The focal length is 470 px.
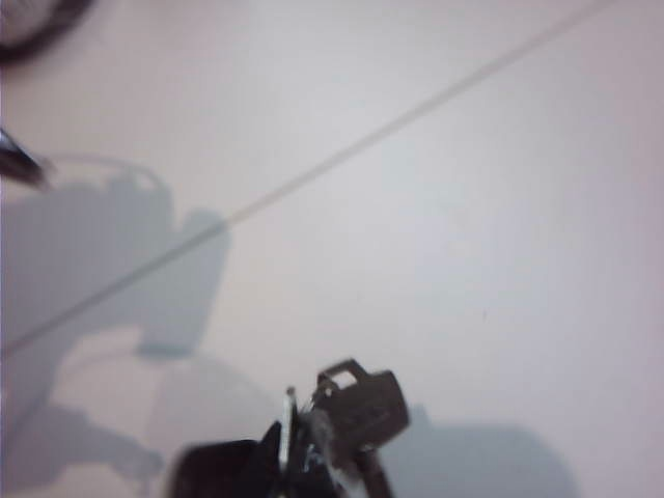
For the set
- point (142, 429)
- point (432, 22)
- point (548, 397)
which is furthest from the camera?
point (432, 22)

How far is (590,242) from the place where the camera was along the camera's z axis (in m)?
0.228

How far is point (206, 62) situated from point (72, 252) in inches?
6.61

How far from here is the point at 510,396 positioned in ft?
0.653

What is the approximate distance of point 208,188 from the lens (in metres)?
0.286

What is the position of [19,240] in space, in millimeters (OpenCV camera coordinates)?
(-195, -4, 290)

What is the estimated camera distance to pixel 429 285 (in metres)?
0.230

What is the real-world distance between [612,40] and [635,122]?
69mm

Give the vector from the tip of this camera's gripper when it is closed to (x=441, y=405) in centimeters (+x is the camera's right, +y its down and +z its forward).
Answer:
(5.3, 3.0, 10.6)

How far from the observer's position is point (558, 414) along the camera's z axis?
0.632 feet

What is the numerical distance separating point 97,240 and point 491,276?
8.77 inches

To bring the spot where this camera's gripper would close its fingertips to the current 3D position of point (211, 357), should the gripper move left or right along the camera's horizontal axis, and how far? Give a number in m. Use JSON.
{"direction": "left", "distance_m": 0.053}

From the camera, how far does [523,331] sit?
0.212 m

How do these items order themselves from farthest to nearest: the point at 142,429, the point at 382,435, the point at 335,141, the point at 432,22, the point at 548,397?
the point at 432,22 > the point at 335,141 > the point at 142,429 > the point at 548,397 > the point at 382,435

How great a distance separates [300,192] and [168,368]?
11.7cm

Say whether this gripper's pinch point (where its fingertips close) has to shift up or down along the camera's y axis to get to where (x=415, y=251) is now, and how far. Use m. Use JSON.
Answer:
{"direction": "up", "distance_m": 0.035}

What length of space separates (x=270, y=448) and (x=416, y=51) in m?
0.294

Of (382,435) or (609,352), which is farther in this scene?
(609,352)

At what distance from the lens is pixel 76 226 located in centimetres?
28.8

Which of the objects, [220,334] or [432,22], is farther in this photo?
[432,22]

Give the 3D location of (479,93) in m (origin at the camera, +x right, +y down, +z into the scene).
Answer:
(0.087, -0.094, 0.289)

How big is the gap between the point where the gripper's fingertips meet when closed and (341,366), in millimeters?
115

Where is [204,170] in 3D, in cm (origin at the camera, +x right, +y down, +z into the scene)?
(-8.3, -4.8, 29.4)

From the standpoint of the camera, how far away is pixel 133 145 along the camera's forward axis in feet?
1.039

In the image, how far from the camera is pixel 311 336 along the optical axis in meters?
0.226

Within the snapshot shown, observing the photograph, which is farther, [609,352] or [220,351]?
[220,351]

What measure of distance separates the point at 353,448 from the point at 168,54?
34.4 cm
